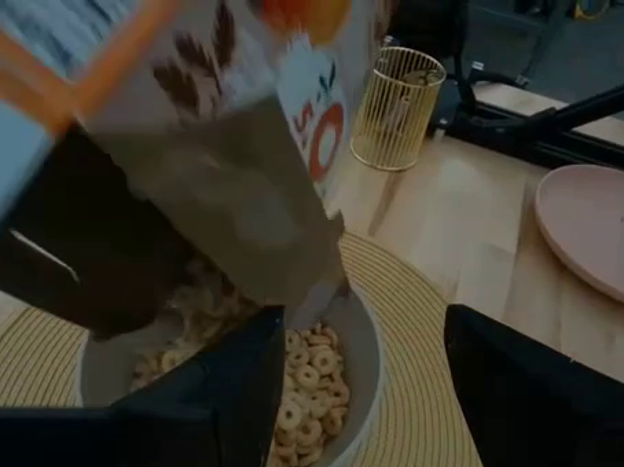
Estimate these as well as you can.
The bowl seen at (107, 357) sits 206 millimeters from the gripper's fingertips.
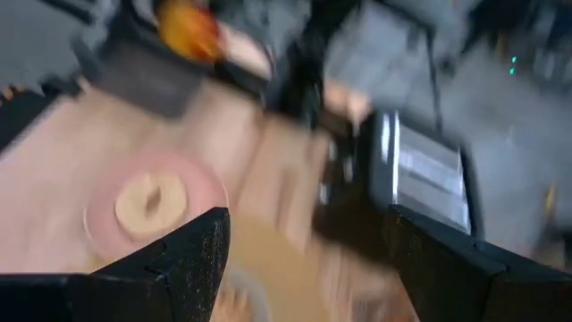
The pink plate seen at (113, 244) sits 389 millimeters from the gripper's fingertips.
